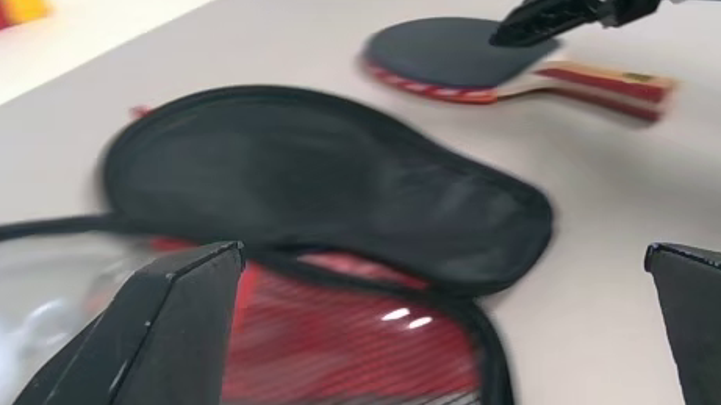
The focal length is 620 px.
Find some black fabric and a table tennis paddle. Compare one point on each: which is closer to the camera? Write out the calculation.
Black fabric: at (399, 200), depth ≈ 34.2 cm
Table tennis paddle: at (423, 68), depth ≈ 49.7 cm
Comparison: 34.2 < 49.7
Answer: black fabric
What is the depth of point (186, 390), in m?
0.075
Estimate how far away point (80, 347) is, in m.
0.066
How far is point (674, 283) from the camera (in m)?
0.096
